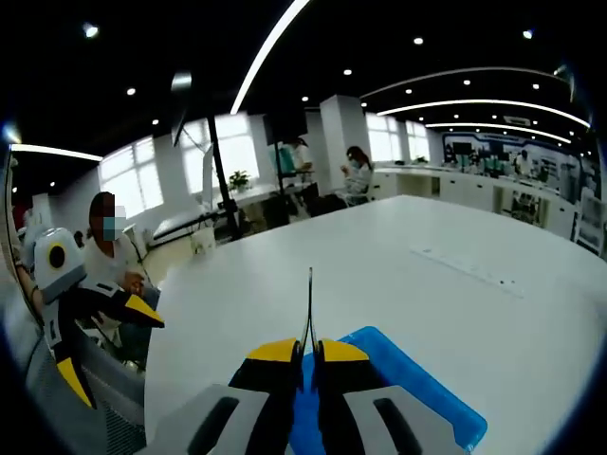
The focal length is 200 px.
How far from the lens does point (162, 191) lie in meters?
3.289

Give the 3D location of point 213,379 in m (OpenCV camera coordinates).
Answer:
(-0.114, 0.168, 0.187)

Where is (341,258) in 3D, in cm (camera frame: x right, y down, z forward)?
(8.1, 3.3, 44.4)

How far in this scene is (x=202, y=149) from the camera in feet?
11.218

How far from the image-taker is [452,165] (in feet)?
12.648

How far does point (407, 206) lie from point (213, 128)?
2.969 ft

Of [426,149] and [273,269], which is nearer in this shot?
[273,269]

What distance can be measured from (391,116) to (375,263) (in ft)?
20.173

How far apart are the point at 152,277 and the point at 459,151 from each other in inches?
265.71

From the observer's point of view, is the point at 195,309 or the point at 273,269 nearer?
the point at 195,309

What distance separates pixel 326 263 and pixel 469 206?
7.781ft

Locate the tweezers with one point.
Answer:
(310, 303)

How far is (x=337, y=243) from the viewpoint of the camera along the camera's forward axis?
0.526 metres

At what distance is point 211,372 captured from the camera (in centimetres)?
19.8

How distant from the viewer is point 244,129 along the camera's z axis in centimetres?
369.3

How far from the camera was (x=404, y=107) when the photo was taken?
148.21 inches

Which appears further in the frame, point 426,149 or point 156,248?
point 426,149

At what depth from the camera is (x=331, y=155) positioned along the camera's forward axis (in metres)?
3.997
